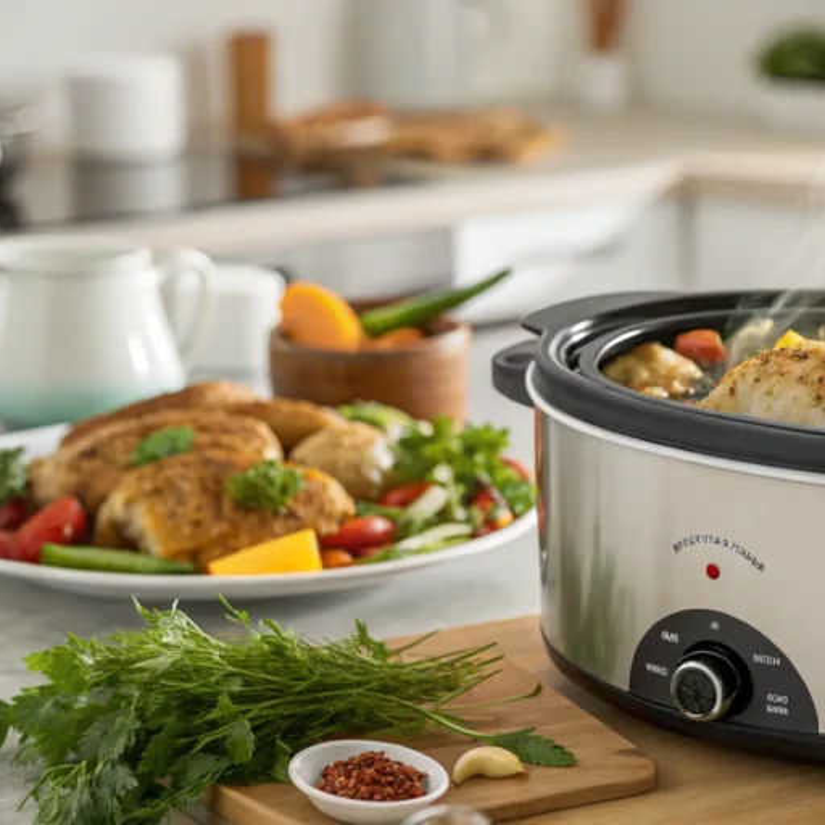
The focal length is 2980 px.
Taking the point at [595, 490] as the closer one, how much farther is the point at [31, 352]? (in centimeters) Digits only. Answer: 53
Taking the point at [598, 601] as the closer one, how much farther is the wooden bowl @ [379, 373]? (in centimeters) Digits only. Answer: 52
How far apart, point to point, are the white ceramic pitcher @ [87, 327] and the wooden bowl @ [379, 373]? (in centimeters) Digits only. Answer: 20
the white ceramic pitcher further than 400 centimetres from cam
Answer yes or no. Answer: No
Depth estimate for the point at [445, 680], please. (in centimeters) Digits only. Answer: 151
